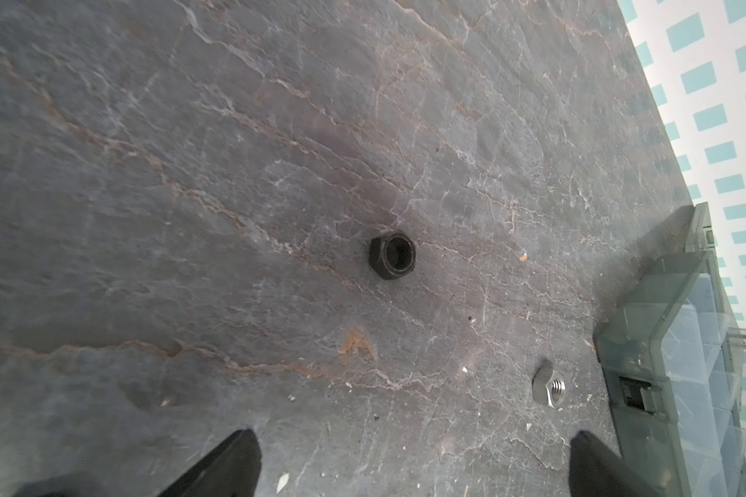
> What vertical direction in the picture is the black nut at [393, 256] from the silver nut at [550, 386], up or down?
up
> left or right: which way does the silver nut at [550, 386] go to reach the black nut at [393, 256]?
left
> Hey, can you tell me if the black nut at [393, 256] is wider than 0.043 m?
No
